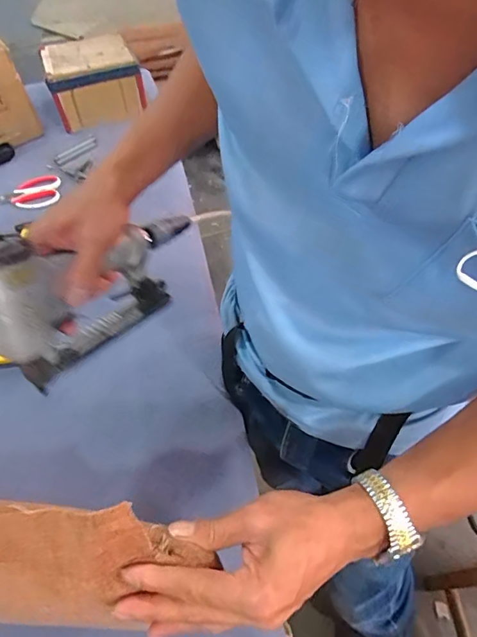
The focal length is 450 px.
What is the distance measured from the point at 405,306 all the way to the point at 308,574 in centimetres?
17.9

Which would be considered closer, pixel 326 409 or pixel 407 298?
pixel 407 298

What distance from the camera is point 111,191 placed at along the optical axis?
39.8cm

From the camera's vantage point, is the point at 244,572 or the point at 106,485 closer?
the point at 244,572

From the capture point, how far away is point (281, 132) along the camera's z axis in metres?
0.26

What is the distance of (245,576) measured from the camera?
0.28 m

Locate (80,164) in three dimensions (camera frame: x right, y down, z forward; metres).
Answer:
(-0.348, -0.340, 0.986)

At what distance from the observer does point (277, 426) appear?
0.57m

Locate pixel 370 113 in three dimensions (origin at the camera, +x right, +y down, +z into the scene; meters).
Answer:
(0.066, -0.102, 0.223)

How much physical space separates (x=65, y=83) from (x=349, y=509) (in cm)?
107.2

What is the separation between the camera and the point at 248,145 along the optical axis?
0.30 metres

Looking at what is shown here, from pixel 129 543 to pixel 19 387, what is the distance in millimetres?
431

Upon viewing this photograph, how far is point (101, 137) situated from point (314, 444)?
860 mm

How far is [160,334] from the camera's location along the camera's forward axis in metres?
0.69

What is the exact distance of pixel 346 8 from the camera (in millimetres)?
195

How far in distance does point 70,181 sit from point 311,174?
2.664ft

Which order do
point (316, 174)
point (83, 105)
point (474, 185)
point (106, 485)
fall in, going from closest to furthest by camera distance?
point (474, 185) < point (316, 174) < point (106, 485) < point (83, 105)

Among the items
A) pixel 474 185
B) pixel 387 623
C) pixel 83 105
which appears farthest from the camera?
pixel 83 105

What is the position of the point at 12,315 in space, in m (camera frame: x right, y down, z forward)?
(-0.169, -0.002, 0.335)

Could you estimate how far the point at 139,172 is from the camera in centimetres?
41.8

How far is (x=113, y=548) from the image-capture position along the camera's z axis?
0.924ft

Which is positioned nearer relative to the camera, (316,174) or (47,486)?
(316,174)

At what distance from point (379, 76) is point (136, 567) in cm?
31.0
